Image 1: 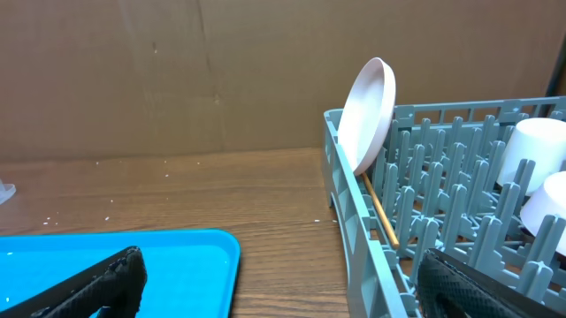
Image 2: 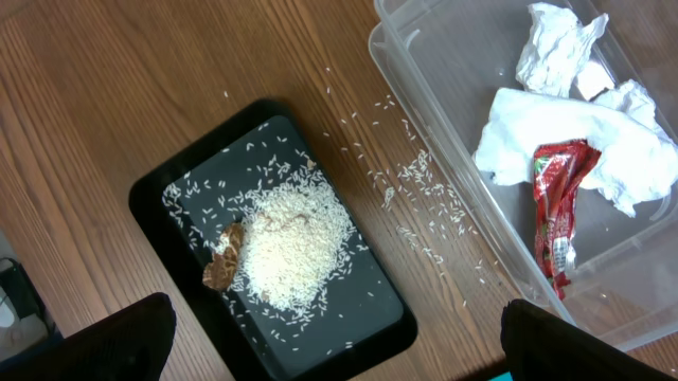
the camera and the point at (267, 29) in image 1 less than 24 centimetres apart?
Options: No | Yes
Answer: No
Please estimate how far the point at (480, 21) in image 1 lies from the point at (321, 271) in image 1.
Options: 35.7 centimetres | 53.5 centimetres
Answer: 53.5 centimetres
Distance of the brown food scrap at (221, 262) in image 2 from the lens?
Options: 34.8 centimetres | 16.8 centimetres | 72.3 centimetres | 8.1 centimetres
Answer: 34.8 centimetres
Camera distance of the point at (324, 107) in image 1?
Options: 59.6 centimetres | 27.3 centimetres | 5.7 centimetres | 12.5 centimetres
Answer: 59.6 centimetres
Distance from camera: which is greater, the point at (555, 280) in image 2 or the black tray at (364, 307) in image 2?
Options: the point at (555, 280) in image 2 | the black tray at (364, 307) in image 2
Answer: the black tray at (364, 307) in image 2
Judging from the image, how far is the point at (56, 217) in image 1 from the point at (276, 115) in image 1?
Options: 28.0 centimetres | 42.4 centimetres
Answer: 42.4 centimetres
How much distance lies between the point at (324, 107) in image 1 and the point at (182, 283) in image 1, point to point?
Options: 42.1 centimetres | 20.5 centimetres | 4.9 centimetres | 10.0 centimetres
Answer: 42.1 centimetres
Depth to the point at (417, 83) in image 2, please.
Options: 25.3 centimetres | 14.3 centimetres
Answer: 25.3 centimetres
